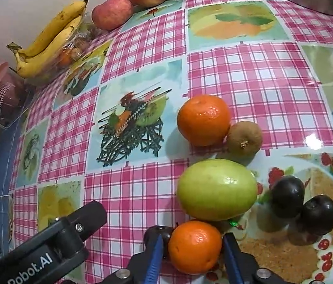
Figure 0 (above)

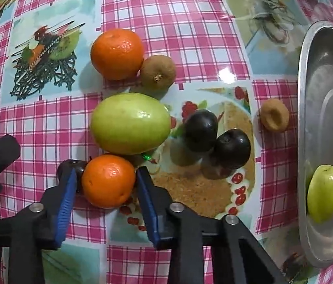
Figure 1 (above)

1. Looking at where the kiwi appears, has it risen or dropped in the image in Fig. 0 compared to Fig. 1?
Dropped.
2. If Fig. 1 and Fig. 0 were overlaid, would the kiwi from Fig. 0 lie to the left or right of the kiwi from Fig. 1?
Right.
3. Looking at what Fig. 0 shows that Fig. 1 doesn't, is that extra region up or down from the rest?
Up.
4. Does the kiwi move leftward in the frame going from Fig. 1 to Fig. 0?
No.
